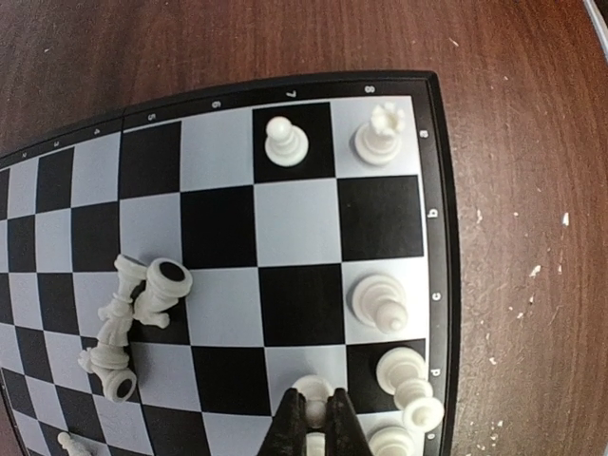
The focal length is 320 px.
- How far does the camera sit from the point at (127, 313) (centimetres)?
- 11.5 centimetres.
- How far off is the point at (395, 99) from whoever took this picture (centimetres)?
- 11.8 centimetres.
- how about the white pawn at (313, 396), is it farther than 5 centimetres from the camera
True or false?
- True.
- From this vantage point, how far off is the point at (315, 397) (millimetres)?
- 93 millimetres.
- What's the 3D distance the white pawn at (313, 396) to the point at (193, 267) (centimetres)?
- 6.8 centimetres.
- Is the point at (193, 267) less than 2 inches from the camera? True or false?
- False.
